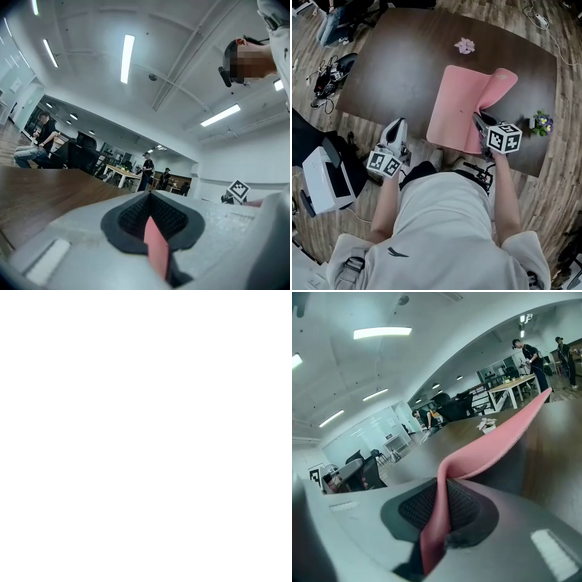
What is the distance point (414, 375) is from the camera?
11.610 ft

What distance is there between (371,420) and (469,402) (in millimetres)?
4746

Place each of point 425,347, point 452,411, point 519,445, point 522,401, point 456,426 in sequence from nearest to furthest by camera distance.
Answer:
point 519,445
point 456,426
point 452,411
point 522,401
point 425,347

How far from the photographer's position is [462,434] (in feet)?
1.91

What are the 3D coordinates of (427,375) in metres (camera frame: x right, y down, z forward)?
(-0.398, -2.393, 3.146)

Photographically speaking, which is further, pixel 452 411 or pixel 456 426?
pixel 452 411

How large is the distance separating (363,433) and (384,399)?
215.1cm

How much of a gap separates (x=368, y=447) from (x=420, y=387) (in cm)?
390.7

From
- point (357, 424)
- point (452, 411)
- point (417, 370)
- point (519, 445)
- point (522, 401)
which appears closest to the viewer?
point (519, 445)

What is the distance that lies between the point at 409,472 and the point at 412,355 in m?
4.27

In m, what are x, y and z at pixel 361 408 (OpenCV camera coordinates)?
(-3.896, -1.384, 3.823)

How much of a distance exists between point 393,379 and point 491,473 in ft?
18.93

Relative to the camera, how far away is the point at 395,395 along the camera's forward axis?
186.59 inches

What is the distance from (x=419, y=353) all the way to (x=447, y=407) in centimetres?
320.6

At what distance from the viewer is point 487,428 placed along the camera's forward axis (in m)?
0.38

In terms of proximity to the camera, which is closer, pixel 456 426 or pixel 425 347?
pixel 456 426

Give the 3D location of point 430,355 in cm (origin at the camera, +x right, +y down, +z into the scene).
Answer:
(-26.1, -278.4, 247.6)

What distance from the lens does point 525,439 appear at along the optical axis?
24.7cm

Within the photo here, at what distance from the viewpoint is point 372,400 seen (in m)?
4.11

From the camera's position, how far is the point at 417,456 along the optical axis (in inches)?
26.18

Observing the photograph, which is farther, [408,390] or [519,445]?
[408,390]

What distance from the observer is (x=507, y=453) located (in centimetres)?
25.5

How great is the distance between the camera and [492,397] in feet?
6.60
